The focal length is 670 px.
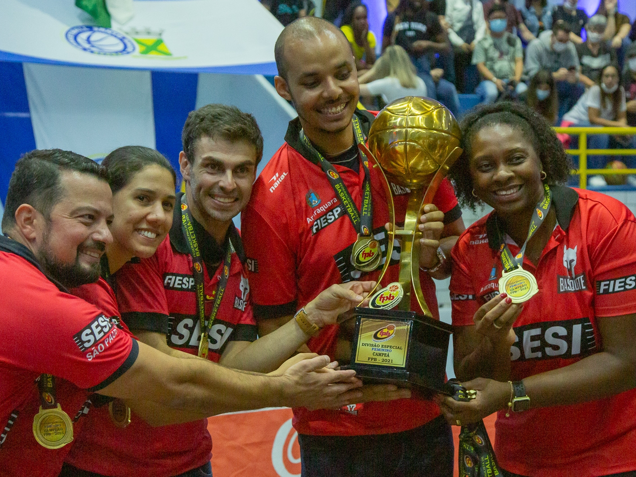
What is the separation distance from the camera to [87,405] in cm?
245

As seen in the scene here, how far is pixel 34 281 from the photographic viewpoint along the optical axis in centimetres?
203

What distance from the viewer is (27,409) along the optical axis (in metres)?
2.23

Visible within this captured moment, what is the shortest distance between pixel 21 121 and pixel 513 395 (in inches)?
282

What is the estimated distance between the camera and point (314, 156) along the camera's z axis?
106 inches

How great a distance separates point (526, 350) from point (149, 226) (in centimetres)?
147

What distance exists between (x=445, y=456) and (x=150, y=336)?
127 cm

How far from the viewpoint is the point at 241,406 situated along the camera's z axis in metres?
2.43

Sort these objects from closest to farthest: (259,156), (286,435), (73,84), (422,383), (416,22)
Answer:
(422,383) < (259,156) < (286,435) < (73,84) < (416,22)

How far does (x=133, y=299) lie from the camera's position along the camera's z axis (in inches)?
97.7

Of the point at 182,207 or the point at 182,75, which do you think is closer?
the point at 182,207

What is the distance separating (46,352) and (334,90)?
1376 mm

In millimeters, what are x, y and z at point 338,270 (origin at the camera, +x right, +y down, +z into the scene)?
(78, 127, 2635)

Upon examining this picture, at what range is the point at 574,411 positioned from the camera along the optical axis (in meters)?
2.55

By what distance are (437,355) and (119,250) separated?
48.7 inches

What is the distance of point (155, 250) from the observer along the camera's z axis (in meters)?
2.54

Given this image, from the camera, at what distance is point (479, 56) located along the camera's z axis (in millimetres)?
10408

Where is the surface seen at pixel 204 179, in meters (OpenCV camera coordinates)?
(-0.44, -0.23, 2.58)

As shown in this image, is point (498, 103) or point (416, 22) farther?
point (416, 22)

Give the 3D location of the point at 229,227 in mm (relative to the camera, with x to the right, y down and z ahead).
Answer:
(-370, -48, 2793)

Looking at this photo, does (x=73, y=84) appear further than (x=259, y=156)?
Yes

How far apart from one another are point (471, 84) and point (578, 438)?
874cm

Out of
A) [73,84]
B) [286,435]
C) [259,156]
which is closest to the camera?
[259,156]
